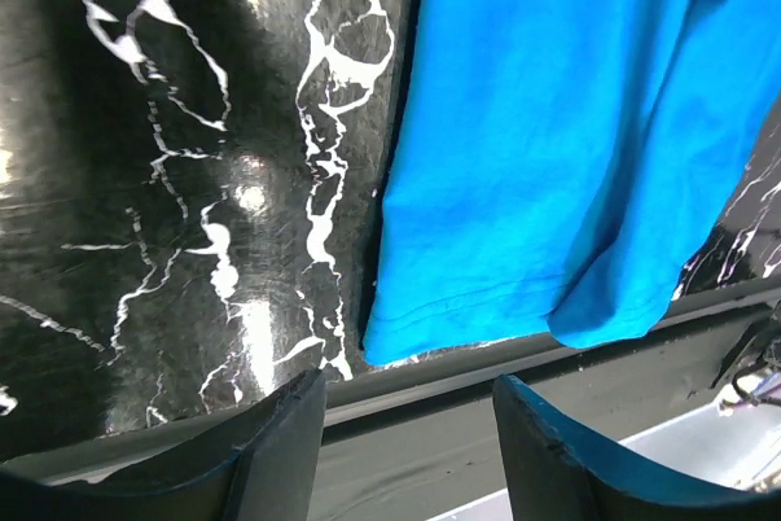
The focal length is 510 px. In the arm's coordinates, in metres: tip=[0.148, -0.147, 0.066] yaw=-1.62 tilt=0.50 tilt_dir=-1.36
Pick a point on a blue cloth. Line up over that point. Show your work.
Blue cloth: pixel (579, 135)
Where the gripper would land: (338, 273)
Error right in the picture ≈ 0.093 m
Error up in the picture ≈ 0.040 m
Picture right, in the arm's axes = (cos(yaw), sin(yaw)) = (cos(-1.62), sin(-1.62)) = (-0.049, -0.999)
Picture up, in the arm's axes = (-sin(yaw), cos(yaw)) = (0.999, -0.049)
Move = error right × picture right + error up × picture up = 0.093 × (-0.049, -0.999) + 0.040 × (0.999, -0.049) = (0.035, -0.095) m
Goal = tip + move = (0.148, -0.147) + (0.035, -0.095) = (0.183, -0.242) m
Length of the move = √(0.035² + (-0.095)²) = 0.101 m
Lined up before the move (within 0.02 m)? 0.101 ≥ 0.02, so no
